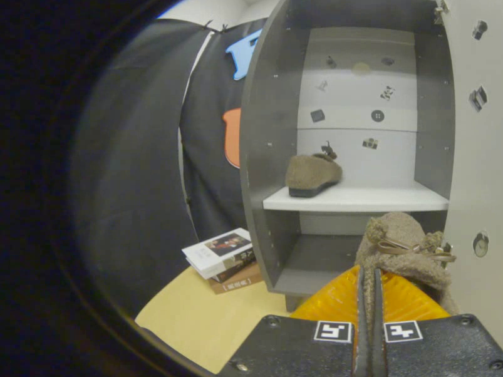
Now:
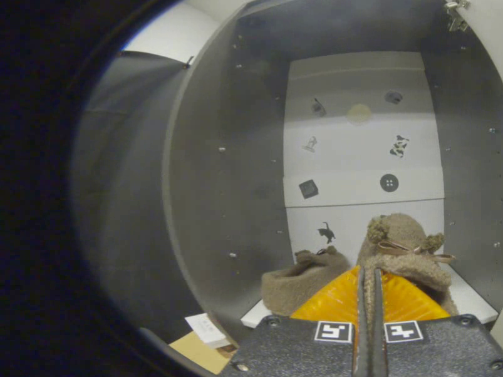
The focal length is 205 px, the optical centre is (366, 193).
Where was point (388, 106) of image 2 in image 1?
[382, 66]
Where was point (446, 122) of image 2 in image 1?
[424, 81]
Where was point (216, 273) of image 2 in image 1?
[260, 151]
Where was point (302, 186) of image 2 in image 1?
[312, 113]
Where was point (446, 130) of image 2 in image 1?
[423, 87]
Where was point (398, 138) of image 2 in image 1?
[387, 88]
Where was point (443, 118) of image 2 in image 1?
[421, 78]
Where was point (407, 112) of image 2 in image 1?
[396, 72]
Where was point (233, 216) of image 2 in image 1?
[274, 120]
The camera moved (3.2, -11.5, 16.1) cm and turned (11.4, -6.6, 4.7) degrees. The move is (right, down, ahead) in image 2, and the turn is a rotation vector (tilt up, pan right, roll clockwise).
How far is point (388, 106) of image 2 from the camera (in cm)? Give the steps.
Match in image 1: (382, 66)
Lens distortion: too large to triangulate
Depth by eye: about 41.5 cm
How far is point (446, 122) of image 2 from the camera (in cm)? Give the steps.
Match in image 1: (424, 81)
Lens distortion: too large to triangulate
Depth by eye: about 34.8 cm
